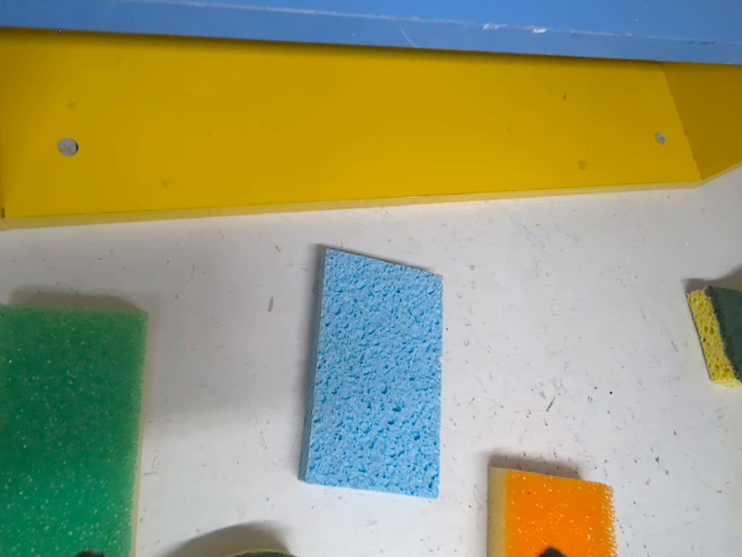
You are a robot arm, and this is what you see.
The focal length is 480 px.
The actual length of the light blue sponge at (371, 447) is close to 11.8 cm.
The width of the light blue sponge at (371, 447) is 7.4 cm.
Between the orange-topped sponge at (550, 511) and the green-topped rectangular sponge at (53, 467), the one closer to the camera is the green-topped rectangular sponge.
